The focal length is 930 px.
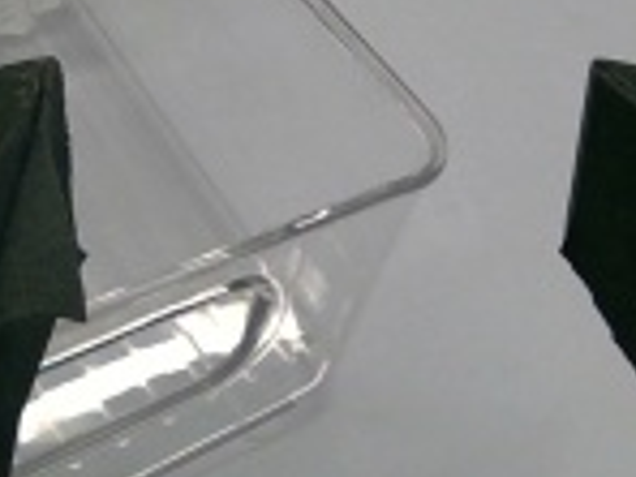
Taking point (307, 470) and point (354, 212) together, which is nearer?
point (354, 212)

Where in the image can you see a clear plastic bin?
(315, 83)

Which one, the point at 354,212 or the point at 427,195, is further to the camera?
the point at 427,195

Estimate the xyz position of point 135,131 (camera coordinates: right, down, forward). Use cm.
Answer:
(-4.7, -2.8, 23.7)

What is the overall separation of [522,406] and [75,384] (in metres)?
0.098

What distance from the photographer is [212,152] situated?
0.780ft

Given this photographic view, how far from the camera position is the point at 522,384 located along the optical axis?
217 mm

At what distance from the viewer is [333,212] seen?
13.5 cm

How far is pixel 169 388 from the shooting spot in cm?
19.5

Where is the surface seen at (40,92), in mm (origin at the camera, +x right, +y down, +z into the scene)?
(-30, -16, 100)

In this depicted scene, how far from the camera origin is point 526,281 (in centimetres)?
23.6

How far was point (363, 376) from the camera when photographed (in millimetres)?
208

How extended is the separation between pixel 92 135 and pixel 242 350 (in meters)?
0.071

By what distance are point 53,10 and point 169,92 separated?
0.142ft

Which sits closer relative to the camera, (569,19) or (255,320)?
(255,320)

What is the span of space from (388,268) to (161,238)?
5.5 cm

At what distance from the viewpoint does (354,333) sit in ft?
0.705

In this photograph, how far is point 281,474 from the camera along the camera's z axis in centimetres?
19.0
